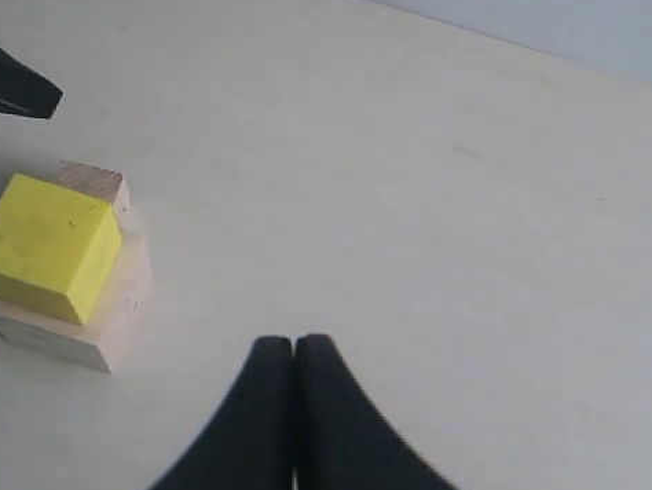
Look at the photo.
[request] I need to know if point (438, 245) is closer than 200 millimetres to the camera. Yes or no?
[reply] No.
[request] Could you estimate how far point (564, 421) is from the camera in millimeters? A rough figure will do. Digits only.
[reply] 528
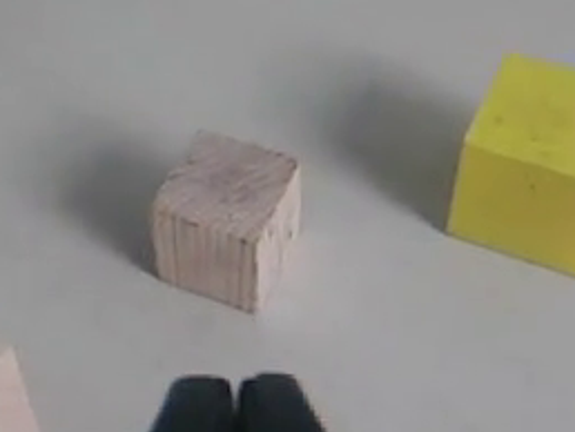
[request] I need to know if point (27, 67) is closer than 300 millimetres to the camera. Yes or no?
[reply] No.
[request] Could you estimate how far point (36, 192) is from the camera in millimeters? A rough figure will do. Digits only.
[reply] 524
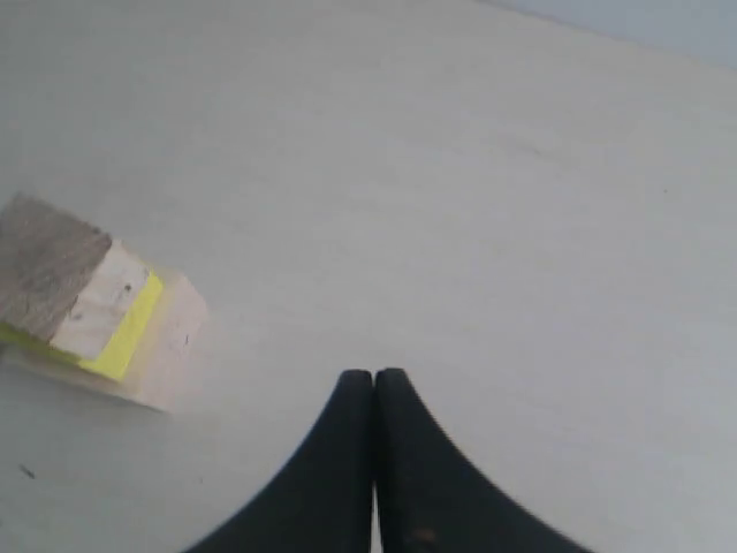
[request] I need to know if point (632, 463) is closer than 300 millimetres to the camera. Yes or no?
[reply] No.
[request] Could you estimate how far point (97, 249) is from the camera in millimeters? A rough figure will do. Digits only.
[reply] 280
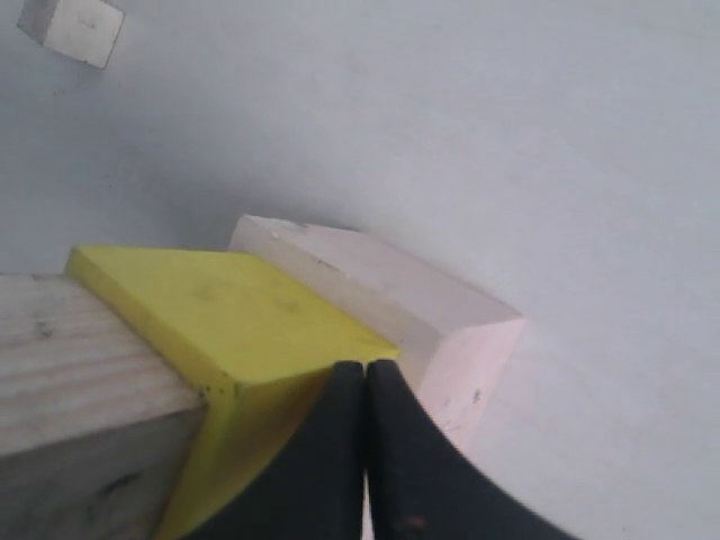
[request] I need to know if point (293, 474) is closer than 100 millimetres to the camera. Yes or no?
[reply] Yes.
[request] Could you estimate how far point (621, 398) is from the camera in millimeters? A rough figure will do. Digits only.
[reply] 193
